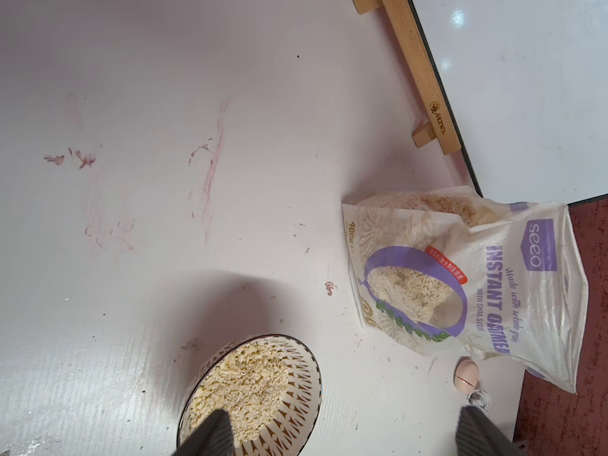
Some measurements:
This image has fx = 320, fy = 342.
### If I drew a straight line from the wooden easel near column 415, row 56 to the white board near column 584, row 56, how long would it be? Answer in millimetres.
160 mm

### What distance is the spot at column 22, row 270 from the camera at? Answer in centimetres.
22 cm

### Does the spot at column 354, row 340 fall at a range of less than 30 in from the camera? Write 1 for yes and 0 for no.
1

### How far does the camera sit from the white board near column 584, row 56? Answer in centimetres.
28 cm

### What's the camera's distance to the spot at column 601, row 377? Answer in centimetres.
57 cm

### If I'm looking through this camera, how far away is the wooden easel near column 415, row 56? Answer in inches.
13 in

